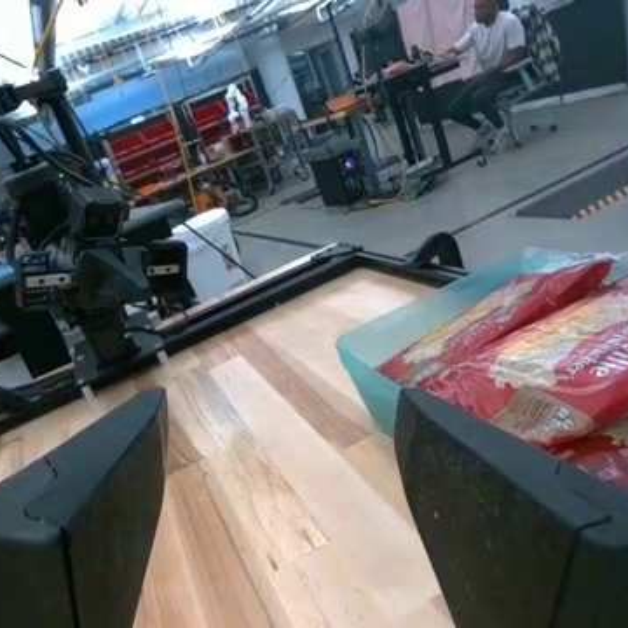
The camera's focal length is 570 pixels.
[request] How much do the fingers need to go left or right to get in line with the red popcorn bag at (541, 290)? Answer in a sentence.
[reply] The left/right gap between the gripper fingers and the red popcorn bag at (541, 290) measures 20 centimetres to the right.
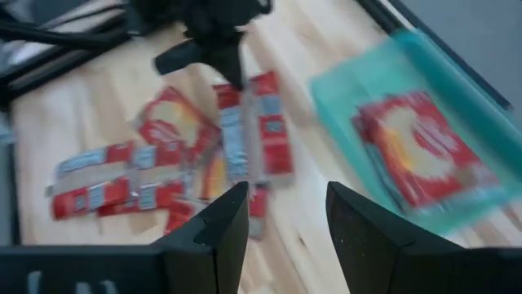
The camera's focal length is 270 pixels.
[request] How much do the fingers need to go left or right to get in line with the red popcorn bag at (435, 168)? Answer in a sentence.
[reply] The left/right gap between the gripper fingers and the red popcorn bag at (435, 168) measures 20 centimetres to the right.
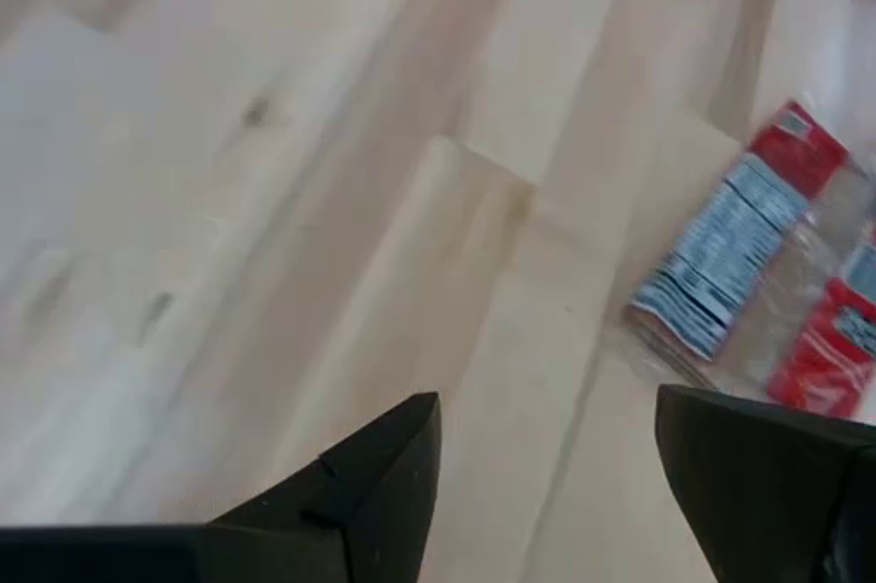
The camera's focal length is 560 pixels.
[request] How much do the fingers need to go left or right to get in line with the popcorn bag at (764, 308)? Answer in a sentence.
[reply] The left/right gap between the gripper fingers and the popcorn bag at (764, 308) measures 10 centimetres to the right.
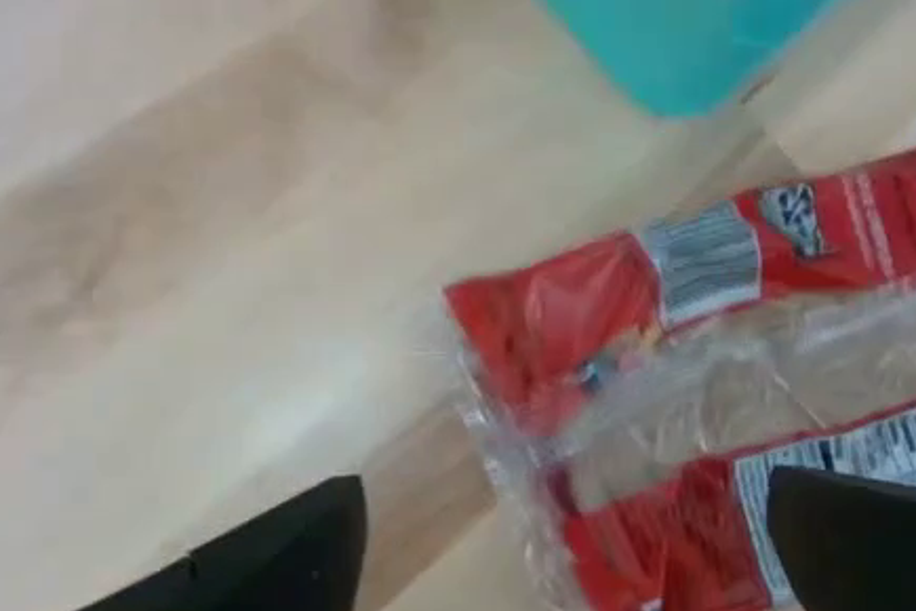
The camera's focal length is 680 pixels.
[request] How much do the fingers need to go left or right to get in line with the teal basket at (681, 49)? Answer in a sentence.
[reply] The left/right gap between the gripper fingers and the teal basket at (681, 49) measures 4 centimetres to the right.
